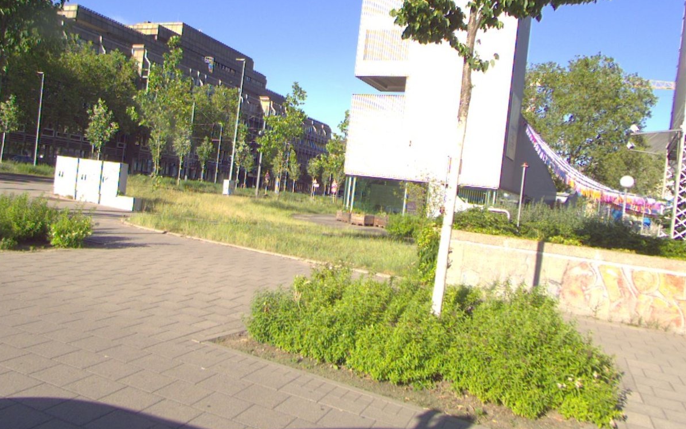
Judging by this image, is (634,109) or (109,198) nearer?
(109,198)

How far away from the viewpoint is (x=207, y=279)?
24.0 feet

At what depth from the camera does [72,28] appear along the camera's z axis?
29.1 ft

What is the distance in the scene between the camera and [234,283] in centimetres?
739

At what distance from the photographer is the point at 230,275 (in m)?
7.83

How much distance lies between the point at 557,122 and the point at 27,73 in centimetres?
6269

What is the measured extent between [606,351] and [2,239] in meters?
7.85

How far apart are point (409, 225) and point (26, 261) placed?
18500mm

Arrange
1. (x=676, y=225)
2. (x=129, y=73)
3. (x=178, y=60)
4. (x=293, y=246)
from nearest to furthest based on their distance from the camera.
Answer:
(x=293, y=246) < (x=676, y=225) < (x=178, y=60) < (x=129, y=73)

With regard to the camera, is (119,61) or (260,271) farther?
(119,61)

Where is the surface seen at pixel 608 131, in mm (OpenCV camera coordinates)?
(30267, -9239, 67877)

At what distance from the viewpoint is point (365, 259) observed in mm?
10667

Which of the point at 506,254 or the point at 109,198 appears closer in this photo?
the point at 506,254

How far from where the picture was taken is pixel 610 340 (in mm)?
6914

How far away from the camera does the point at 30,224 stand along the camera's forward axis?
8.08 meters

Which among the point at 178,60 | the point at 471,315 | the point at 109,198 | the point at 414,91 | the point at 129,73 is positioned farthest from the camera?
the point at 129,73

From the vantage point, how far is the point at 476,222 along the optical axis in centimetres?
987

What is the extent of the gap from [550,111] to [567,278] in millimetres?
79412

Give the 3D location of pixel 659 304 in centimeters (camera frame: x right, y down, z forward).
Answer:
(421, 115, 803)

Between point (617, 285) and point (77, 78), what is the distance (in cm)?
7005

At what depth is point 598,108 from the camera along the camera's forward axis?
232 ft

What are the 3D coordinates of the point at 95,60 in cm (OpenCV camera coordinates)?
(-3115, -1855, 6805)

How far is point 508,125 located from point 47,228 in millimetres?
28439
